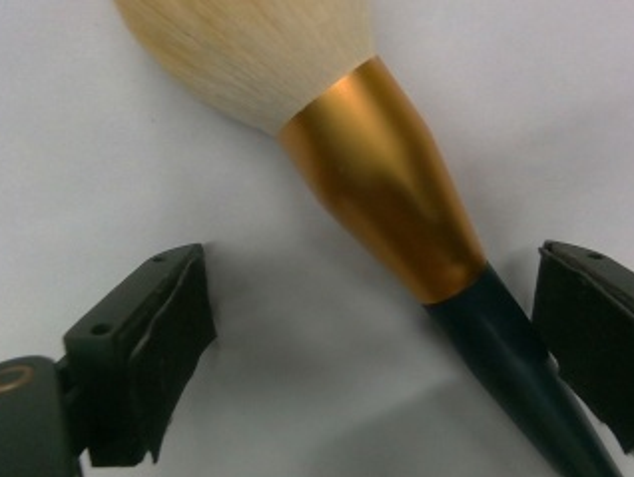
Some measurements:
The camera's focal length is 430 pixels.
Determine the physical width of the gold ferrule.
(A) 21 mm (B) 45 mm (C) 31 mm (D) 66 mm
A
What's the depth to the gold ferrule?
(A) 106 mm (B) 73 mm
B
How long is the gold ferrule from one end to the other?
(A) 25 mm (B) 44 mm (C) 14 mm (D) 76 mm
B
